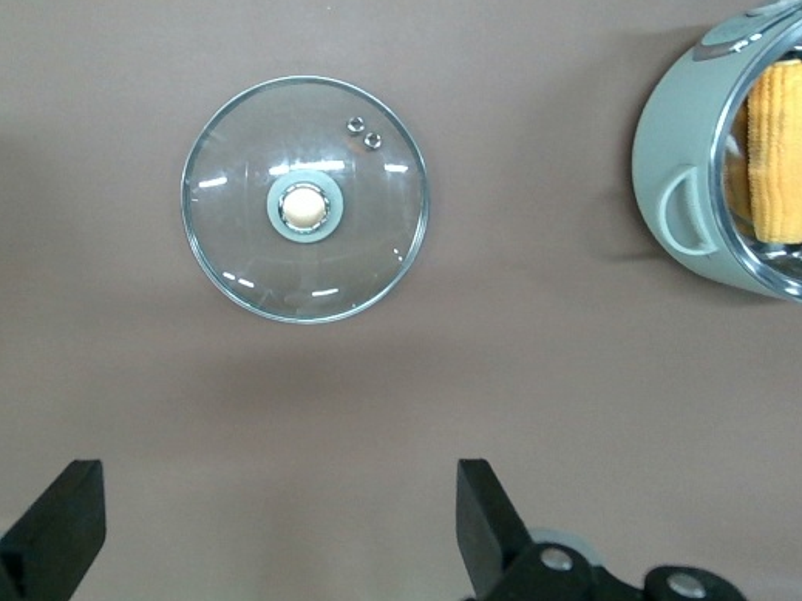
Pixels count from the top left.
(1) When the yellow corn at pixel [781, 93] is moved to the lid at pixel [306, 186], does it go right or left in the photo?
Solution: left
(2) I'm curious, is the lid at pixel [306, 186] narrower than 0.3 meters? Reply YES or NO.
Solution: YES
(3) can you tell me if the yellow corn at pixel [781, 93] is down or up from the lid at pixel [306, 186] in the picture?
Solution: up
